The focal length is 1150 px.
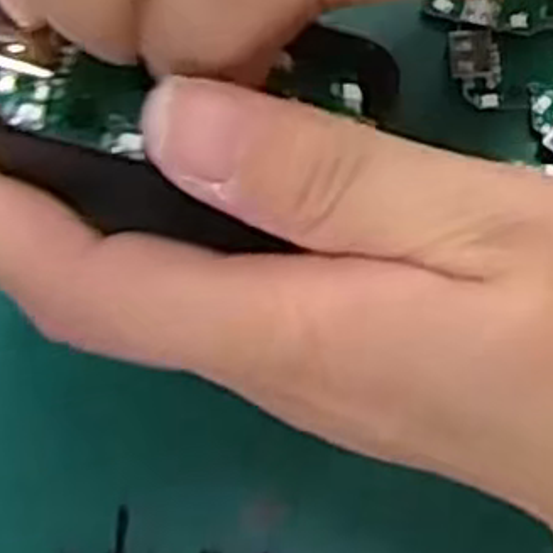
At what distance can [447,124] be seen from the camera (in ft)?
0.998

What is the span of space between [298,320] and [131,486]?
12.5cm

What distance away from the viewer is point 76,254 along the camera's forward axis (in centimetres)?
17.8

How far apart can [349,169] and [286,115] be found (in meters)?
0.012

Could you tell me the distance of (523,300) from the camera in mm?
163

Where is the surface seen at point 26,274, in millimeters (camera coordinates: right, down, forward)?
(-37, -1, 179)

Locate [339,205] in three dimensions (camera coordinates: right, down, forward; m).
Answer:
(0.009, -0.010, 0.169)

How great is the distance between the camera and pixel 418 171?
171 mm

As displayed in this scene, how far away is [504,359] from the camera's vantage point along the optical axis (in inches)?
6.48

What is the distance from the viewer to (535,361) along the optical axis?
0.165 meters

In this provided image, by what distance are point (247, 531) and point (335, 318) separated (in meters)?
0.125

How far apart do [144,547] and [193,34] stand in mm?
152

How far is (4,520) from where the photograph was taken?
28.5cm

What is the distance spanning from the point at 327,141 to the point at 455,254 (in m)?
0.025

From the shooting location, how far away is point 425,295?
6.57 inches

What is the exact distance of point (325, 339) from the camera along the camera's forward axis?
17.1 centimetres

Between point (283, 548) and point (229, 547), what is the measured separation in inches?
0.50

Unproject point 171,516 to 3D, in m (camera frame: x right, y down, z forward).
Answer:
(-0.024, 0.056, 0.283)
